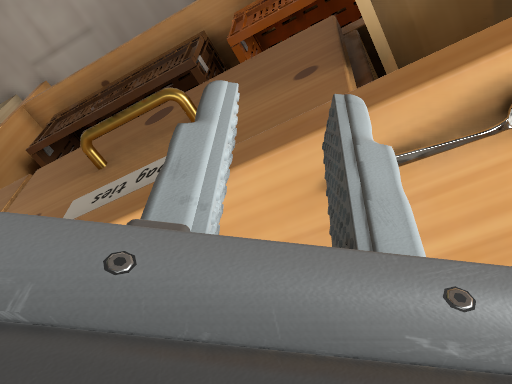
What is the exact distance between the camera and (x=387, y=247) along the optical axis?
3.87 inches

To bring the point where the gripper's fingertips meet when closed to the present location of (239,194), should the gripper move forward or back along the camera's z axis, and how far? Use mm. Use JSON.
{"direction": "forward", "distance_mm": 123}

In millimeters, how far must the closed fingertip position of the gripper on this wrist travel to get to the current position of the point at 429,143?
127

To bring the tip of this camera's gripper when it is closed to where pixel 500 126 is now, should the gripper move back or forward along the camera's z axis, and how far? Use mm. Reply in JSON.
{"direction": "forward", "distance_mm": 73}

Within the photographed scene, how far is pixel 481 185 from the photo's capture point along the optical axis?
27.2 centimetres

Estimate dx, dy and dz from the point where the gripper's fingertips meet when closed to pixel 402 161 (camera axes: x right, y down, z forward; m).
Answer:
(0.068, 0.009, 0.096)

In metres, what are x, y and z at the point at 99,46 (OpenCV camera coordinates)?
(-0.367, -0.342, 1.151)

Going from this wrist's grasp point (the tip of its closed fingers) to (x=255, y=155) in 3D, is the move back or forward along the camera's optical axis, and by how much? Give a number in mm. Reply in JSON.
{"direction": "forward", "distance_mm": 111}

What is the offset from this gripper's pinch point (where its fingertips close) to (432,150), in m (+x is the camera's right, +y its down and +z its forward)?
(0.081, 0.004, 0.088)

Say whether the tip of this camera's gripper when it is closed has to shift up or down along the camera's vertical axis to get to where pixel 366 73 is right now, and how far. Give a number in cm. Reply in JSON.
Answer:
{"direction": "up", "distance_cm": 5.9}

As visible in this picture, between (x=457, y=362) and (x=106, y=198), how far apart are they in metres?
0.336

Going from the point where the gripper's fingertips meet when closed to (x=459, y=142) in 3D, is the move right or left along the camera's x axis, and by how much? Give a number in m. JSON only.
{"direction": "right", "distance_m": 0.092}

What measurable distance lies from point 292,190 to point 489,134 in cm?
10.5

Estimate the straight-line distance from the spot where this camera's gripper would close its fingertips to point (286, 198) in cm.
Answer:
12.6

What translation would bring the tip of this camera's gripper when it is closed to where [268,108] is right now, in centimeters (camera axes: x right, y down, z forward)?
(0.0, -3.3, 18.2)

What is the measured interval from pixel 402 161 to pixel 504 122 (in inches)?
2.00

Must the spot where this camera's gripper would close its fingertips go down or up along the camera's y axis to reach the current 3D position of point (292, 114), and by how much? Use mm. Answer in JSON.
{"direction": "up", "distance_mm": 25}

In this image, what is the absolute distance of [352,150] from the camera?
129 mm

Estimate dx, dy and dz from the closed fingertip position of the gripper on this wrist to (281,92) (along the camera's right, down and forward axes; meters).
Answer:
(0.010, -0.046, 0.191)

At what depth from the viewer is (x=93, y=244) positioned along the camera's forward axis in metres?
0.075
